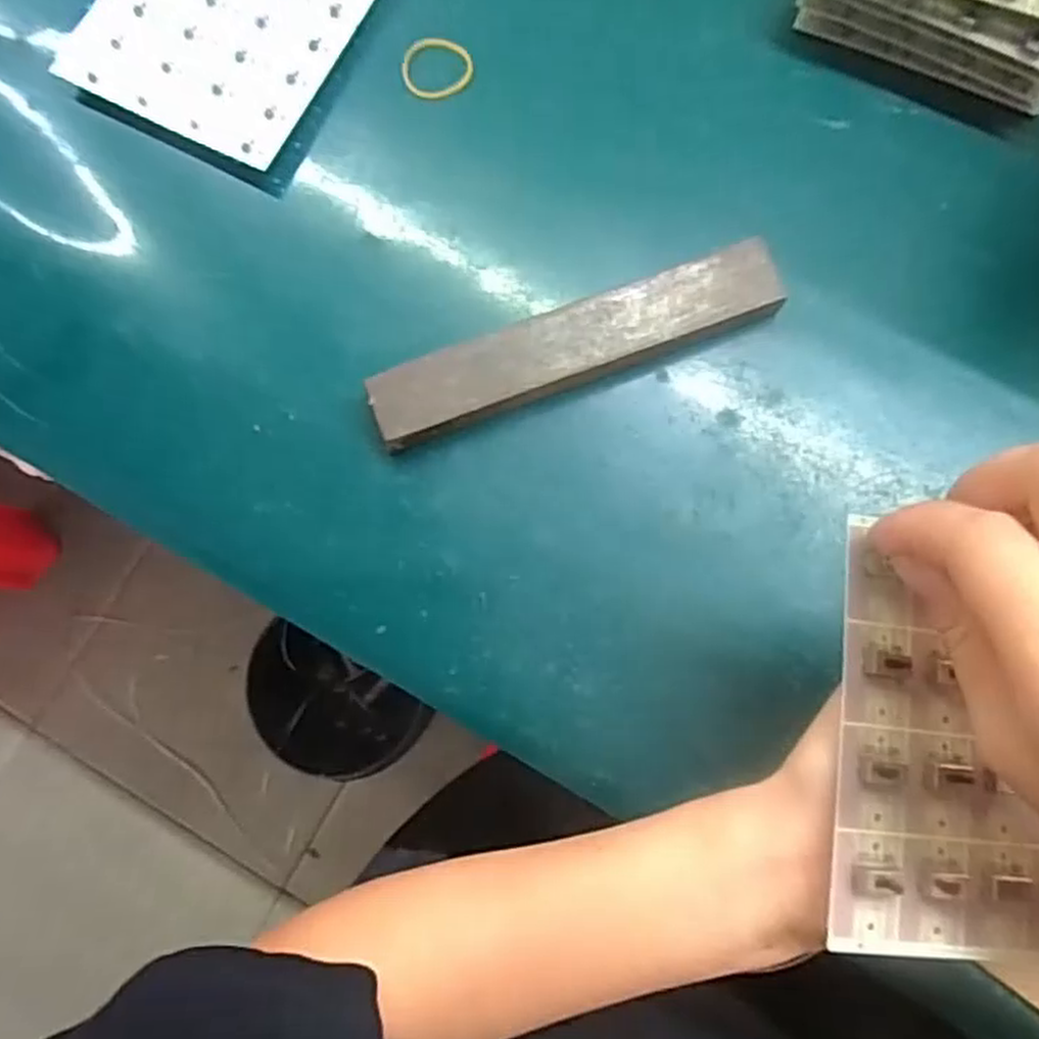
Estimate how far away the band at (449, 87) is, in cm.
38.8
